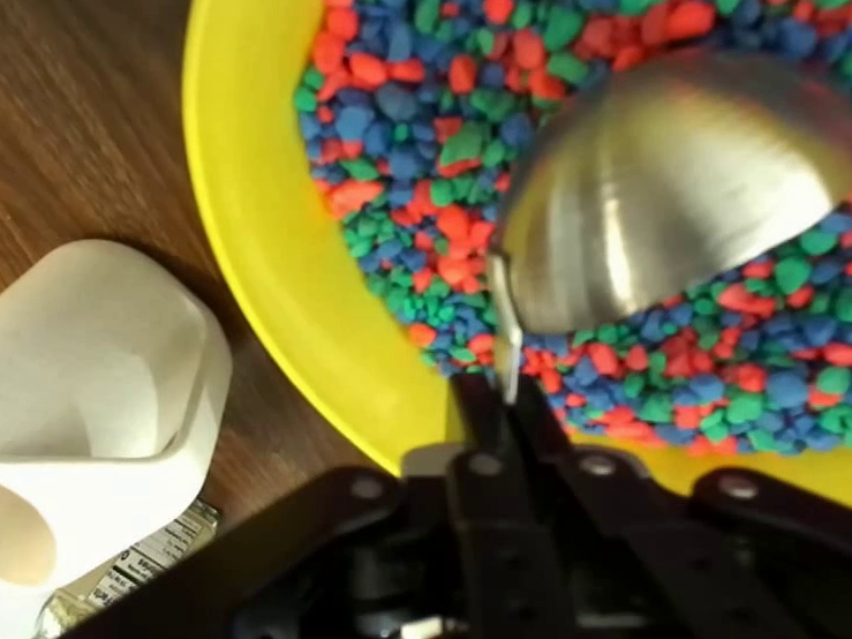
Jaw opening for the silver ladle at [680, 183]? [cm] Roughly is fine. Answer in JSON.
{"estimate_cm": 4}

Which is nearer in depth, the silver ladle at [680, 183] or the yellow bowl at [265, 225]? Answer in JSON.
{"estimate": "silver ladle"}

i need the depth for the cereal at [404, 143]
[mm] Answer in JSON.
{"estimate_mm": 182}

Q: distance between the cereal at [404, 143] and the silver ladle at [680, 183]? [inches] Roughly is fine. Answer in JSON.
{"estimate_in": 3}

